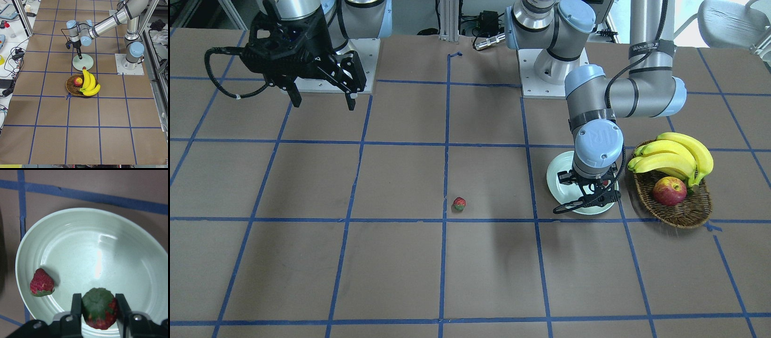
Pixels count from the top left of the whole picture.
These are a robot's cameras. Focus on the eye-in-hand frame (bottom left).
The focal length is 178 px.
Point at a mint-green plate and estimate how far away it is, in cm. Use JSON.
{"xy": [140, 265], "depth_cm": 18.8}
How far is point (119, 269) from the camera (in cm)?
20.1
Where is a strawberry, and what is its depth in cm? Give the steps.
Position in the image: (99, 307)
Edge pixels: (100, 288), (100, 329)
Apparent size = 329 − 288 = 41 px
True size ≈ 3.0 cm
Distance = focal length × true size / apparent size = 178 × 3.0 / 41 = 13.0 cm
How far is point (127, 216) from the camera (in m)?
0.18
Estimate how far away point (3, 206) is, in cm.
22.8
